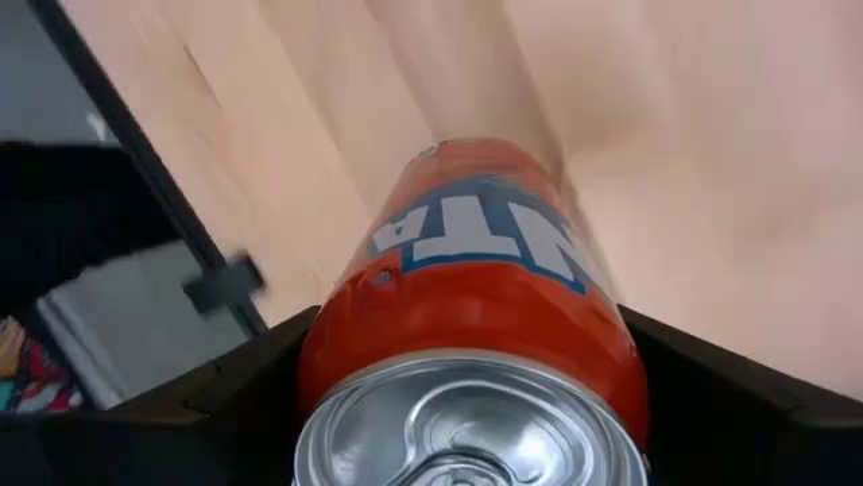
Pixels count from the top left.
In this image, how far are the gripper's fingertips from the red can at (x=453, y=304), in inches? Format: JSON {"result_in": 1.6}
